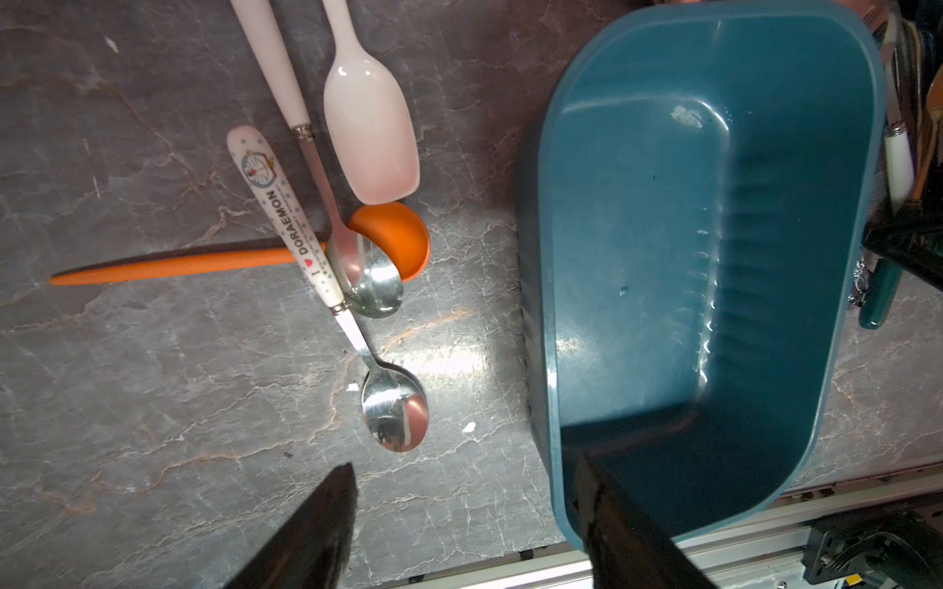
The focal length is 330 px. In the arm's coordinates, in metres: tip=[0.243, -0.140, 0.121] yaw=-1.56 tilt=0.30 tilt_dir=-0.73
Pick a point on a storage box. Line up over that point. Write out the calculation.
Storage box: at (637, 255)
Where the gripper would land: (430, 335)
Offset right in the picture ≈ 0.130 m
Offset up in the picture ≈ 0.042 m
Picture right, in the arm's axes = (cos(yaw), sin(yaw)) = (cos(-1.56), sin(-1.56)) = (0.011, -1.000)
Picture up, in the arm's axes = (-sin(yaw), cos(yaw)) = (1.000, 0.011)
Move = offset right * picture right + offset up * picture up = 0.130 * (0.011, -1.000) + 0.042 * (1.000, 0.011) = (0.043, -0.130) m
Target = tip + move = (0.243, -0.140) + (0.043, -0.130) = (0.286, -0.270) m
Distance to move = sqrt(0.043^2 + (-0.130)^2) = 0.137 m
Lined up before the move (within 0.02 m)? 0.137 >= 0.02, so no
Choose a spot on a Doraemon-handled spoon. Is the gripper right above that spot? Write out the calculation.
Doraemon-handled spoon: at (392, 407)
Where the gripper would land: (430, 335)
Offset right in the picture ≈ -0.024 m
Offset up in the picture ≈ -0.035 m
Picture right, in the arm's axes = (cos(yaw), sin(yaw)) = (cos(-1.56), sin(-1.56)) = (0.011, -1.000)
Picture up, in the arm's axes = (-sin(yaw), cos(yaw)) = (1.000, 0.011)
Move = offset right * picture right + offset up * picture up = -0.024 * (0.011, -1.000) + (-0.035) * (1.000, 0.011) = (-0.035, 0.024) m
Target = tip + move = (0.243, -0.140) + (-0.035, 0.024) = (0.208, -0.116) m
Distance to move = sqrt((-0.035)^2 + 0.024^2) = 0.042 m
Lined up (within 0.02 m)? 0.042 >= 0.02, so no
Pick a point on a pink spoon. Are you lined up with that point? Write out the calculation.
Pink spoon: at (373, 147)
Where the gripper would land: (430, 335)
Offset right in the picture ≈ -0.026 m
Offset up in the picture ≈ 0.096 m
Picture right, in the arm's axes = (cos(yaw), sin(yaw)) = (cos(-1.56), sin(-1.56)) = (0.011, -1.000)
Picture up, in the arm's axes = (-sin(yaw), cos(yaw)) = (1.000, 0.011)
Move = offset right * picture right + offset up * picture up = -0.026 * (0.011, -1.000) + 0.096 * (1.000, 0.011) = (0.096, 0.027) m
Target = tip + move = (0.243, -0.140) + (0.096, 0.027) = (0.339, -0.113) m
Distance to move = sqrt(0.096^2 + 0.027^2) = 0.100 m
Lined up (within 0.02 m)? 0.100 >= 0.02, so no
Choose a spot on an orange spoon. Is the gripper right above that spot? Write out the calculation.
Orange spoon: at (392, 239)
Where the gripper would land: (430, 335)
Offset right in the picture ≈ -0.019 m
Offset up in the picture ≈ 0.055 m
Picture right, in the arm's axes = (cos(yaw), sin(yaw)) = (cos(-1.56), sin(-1.56)) = (0.011, -1.000)
Picture up, in the arm's axes = (-sin(yaw), cos(yaw)) = (1.000, 0.011)
Move = offset right * picture right + offset up * picture up = -0.019 * (0.011, -1.000) + 0.055 * (1.000, 0.011) = (0.055, 0.020) m
Target = tip + move = (0.243, -0.140) + (0.055, 0.020) = (0.298, -0.120) m
Distance to move = sqrt(0.055^2 + 0.020^2) = 0.059 m
Lined up (within 0.02 m)? 0.059 >= 0.02, so no
